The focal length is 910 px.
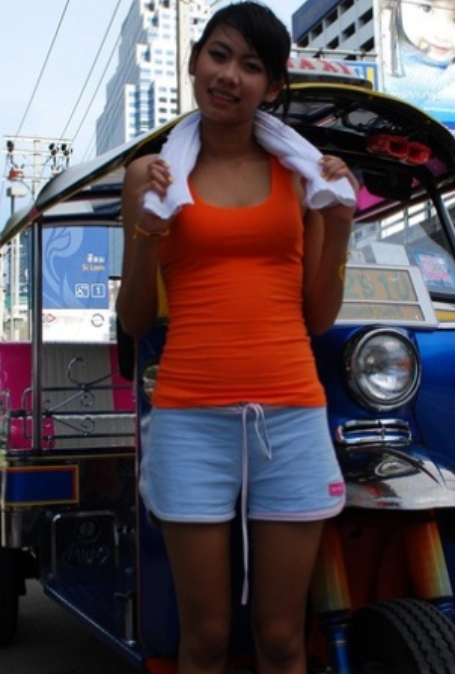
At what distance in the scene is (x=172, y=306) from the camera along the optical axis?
2105mm

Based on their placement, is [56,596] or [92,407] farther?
[92,407]

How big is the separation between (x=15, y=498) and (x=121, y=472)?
559 millimetres

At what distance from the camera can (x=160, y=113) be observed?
24.4 m

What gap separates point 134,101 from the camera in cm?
3367

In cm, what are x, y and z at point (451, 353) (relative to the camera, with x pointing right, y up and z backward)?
(68, -5, -276)

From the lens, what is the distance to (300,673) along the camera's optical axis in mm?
2094

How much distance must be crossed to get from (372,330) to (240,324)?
0.65 m

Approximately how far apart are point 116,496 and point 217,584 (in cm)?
221

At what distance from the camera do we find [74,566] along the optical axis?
161 inches

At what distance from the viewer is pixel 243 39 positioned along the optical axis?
2.08 meters

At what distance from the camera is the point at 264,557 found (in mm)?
2043

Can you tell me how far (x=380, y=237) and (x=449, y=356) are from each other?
548mm

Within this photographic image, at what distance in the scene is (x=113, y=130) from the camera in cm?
3481

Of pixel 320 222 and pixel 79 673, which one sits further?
pixel 79 673

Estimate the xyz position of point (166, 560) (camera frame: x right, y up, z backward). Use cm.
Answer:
(-17, -62, -258)

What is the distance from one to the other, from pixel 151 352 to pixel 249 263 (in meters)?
0.71

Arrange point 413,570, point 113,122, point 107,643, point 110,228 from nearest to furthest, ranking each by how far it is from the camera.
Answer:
1. point 413,570
2. point 107,643
3. point 110,228
4. point 113,122

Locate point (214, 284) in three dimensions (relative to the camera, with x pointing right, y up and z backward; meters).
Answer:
(-0.03, 0.12, -2.01)

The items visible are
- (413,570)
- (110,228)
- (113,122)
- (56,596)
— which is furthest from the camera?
(113,122)

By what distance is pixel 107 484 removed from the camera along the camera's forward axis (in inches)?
164

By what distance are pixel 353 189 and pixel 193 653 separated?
3.67ft
